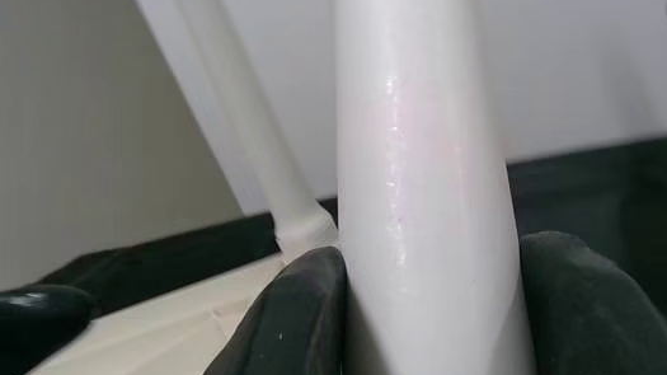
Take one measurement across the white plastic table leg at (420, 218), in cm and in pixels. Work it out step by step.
Actual size ~ 2.9 cm
Edge pixels: (341, 220), (512, 217)
Size in the image = sqrt((512 - 341)**2 + (220 - 217)**2) = 171 px
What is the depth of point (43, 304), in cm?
15.4
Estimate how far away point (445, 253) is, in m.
0.080
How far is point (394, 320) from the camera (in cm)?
7.9
